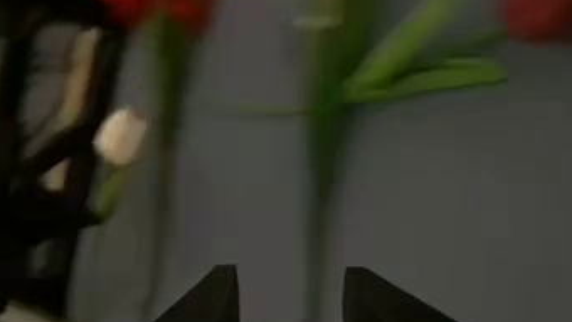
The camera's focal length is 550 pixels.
What's farther from the viewpoint: the point at (471, 307) or the point at (301, 37)? Measured from the camera, the farther of the point at (471, 307) and the point at (301, 37) is the point at (301, 37).
How far does the camera sit from the point at (500, 169)? No need to be exact. The distance between the lens and the point at (500, 169) is 243 mm.
Distance, the point at (471, 307) to the point at (500, 169)? No need to be exact. The distance separating the point at (471, 307) and the point at (500, 169) is roughly 61 mm.
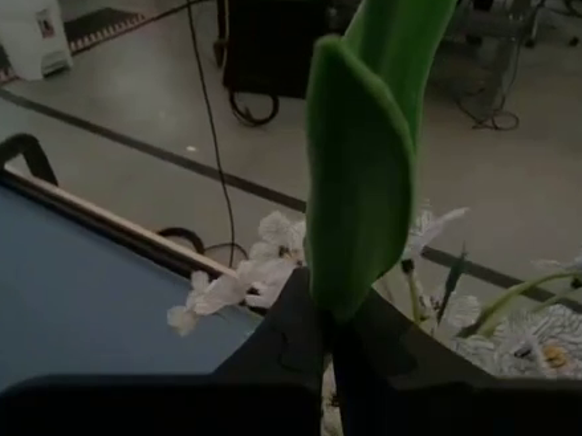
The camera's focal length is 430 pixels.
What's farther from the viewpoint: the point at (284, 166) or the point at (163, 12)? Measured from the camera, the farther of the point at (284, 166) and the point at (163, 12) is the point at (163, 12).
How far does the camera sit from the point at (456, 111)? No need to be exact. The distance between the lens and the point at (456, 111) is 2537 mm.
Distance, the point at (578, 51) to the point at (206, 60)? No need to be exact. The distance separating the point at (578, 51) and the point at (206, 60) is roughly 2790 mm.
